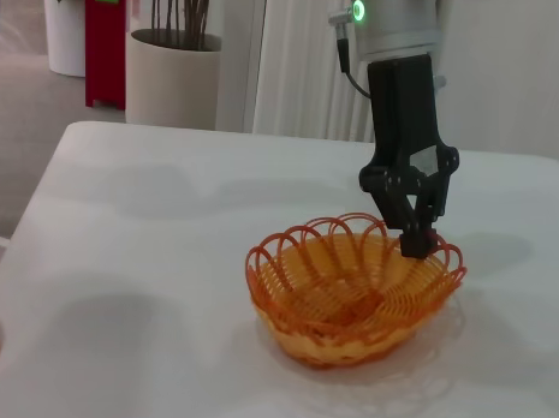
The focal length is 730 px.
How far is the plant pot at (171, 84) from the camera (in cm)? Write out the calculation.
True size: about 27.8 cm
Opposite edges: (127, 75), (218, 82)
Size in the image = sqrt((218 - 127)^2 + (82 - 75)^2) = 91 px
Depth = focal length * true size / size in the image = 730 * 27.8 / 91 = 223.0 cm
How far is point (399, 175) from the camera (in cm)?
47.2
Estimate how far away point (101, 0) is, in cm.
253.9
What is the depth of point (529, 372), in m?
0.48
